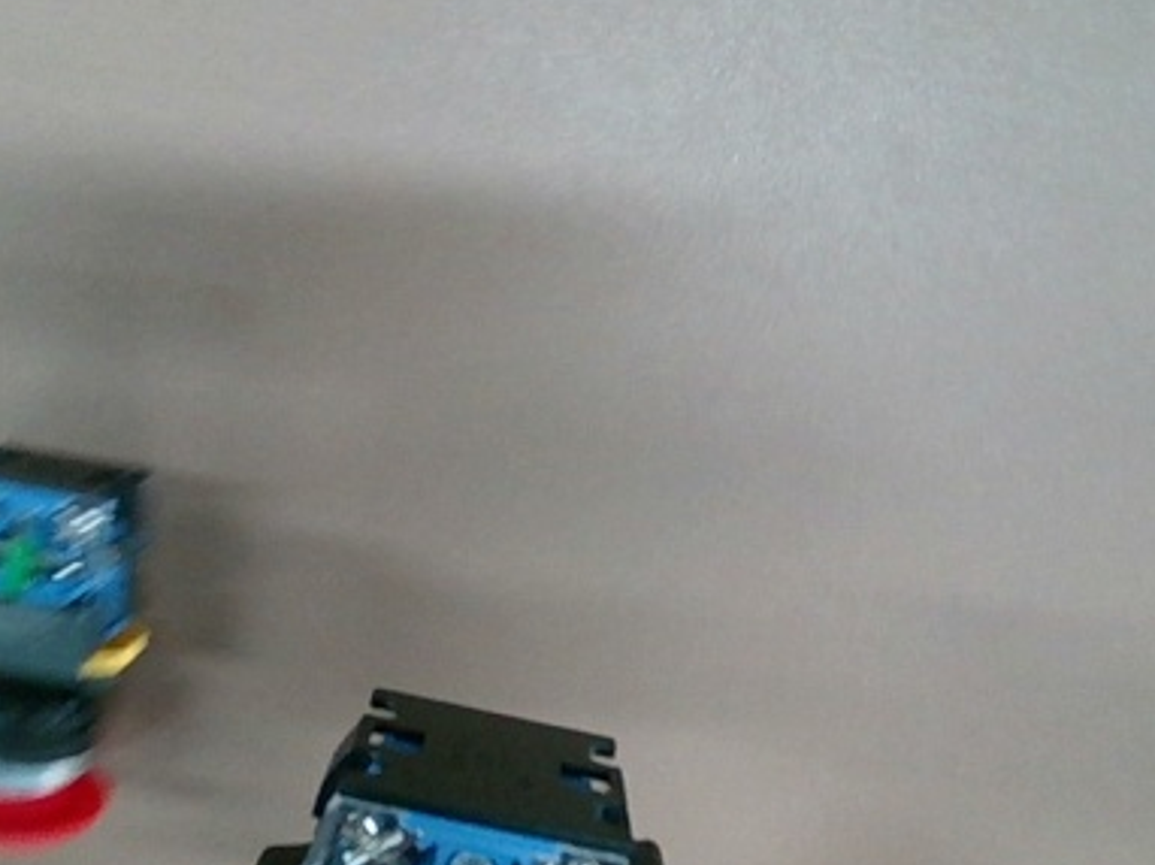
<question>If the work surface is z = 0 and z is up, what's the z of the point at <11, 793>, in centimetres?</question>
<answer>2.9</answer>
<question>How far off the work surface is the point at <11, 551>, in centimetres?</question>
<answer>2.7</answer>
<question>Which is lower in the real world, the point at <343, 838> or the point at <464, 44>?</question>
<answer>point at <464, 44></answer>
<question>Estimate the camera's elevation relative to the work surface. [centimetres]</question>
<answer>24.4</answer>
